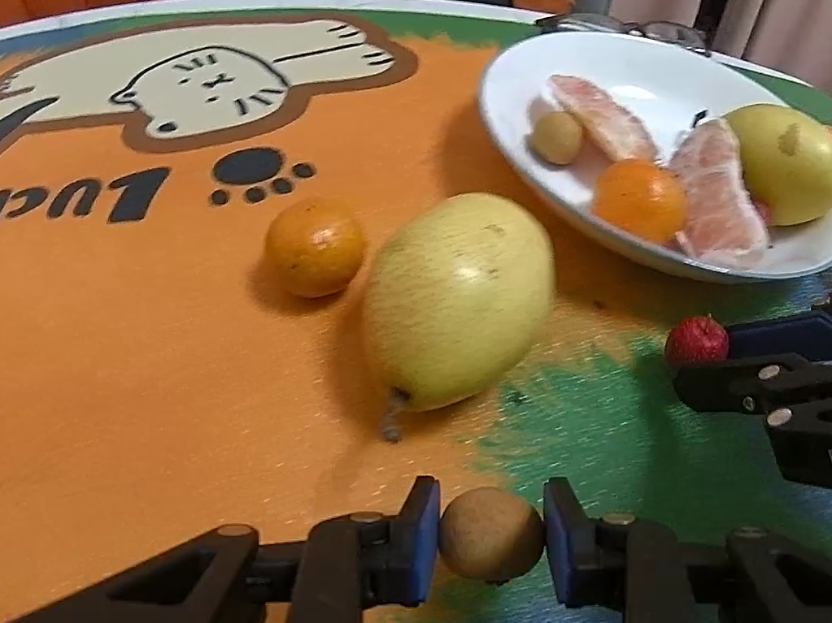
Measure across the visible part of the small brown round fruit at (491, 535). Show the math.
Real size ≈ 2.4 cm
Opposite edges: (481, 582), (502, 489)
Size in pixels = √((502 - 481)² + (582 - 489)²) = 95 px
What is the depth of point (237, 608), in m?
0.08
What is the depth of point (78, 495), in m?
0.17
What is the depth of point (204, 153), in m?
0.28
